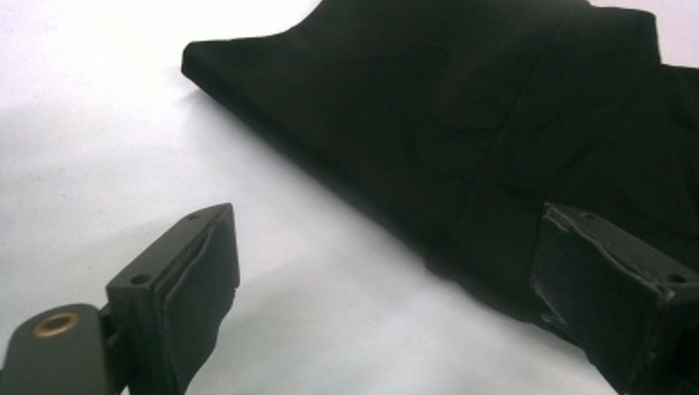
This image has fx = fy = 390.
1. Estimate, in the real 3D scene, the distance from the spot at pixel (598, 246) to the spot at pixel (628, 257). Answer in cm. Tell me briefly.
roughly 0.5 cm
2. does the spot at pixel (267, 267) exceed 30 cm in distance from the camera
no
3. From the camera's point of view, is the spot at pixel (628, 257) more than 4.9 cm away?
yes
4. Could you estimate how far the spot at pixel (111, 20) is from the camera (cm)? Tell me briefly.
17.3 cm or so.
